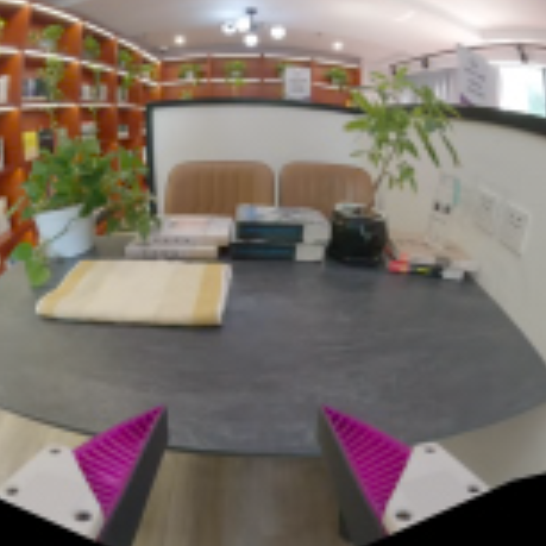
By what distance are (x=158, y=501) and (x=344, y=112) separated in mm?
1989

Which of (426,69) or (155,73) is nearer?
(426,69)

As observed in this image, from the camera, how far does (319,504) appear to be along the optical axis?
2.738ft

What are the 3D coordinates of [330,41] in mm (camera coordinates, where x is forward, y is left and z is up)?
(3358, -900, 3204)

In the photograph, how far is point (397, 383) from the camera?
375 mm

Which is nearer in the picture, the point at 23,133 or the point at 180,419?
the point at 180,419

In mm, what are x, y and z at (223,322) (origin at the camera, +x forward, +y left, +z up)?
(472, 76, -76)

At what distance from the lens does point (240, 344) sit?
431mm

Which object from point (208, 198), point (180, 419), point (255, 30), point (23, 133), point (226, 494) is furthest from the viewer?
point (255, 30)

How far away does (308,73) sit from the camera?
1.504m

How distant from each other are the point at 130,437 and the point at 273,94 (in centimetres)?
513.2

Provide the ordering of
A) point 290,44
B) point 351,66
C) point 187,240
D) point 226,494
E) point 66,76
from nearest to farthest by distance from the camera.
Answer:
point 187,240 → point 226,494 → point 66,76 → point 290,44 → point 351,66

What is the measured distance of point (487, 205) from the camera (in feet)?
2.028

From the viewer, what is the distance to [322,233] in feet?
2.214

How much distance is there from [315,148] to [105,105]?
2.446 metres

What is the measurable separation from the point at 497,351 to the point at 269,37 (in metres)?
4.549

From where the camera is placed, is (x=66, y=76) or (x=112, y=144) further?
(x=112, y=144)

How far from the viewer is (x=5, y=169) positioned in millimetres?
1326

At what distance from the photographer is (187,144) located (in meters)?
1.572

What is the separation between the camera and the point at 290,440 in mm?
295

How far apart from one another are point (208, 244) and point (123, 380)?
385 millimetres

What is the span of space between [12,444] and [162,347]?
1.201 m

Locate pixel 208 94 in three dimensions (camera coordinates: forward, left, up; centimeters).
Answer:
(426.4, 92.3, 282.4)
